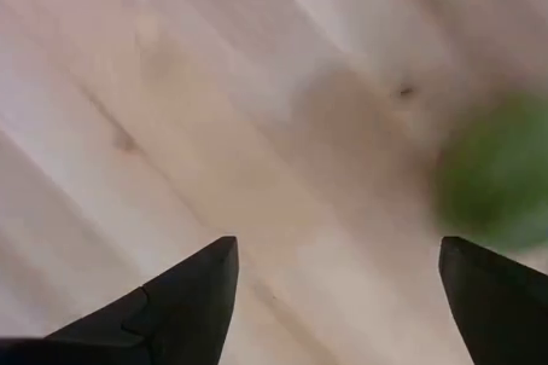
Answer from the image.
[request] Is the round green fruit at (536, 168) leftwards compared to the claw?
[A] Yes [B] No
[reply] B
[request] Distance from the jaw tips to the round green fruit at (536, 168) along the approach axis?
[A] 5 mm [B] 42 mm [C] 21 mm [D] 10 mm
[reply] B
